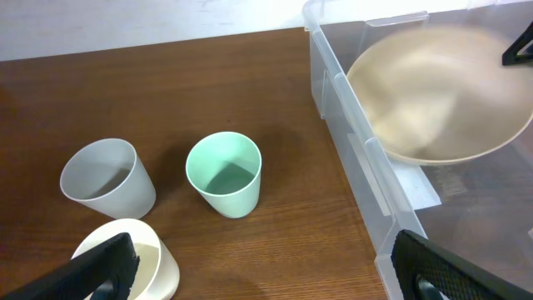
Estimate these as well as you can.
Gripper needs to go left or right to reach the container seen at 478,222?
right

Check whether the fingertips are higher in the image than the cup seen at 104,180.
no

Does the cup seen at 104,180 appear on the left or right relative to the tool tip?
left

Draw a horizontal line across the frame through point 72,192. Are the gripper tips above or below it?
below

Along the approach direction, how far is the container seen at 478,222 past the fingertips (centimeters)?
~16.6 cm

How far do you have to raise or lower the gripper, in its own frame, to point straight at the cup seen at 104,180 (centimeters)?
down: 10.4 cm

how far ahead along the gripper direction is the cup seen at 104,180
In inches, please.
~8.1 in

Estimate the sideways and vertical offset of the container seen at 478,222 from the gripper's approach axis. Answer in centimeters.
right: 23.9 cm, down: 13.3 cm

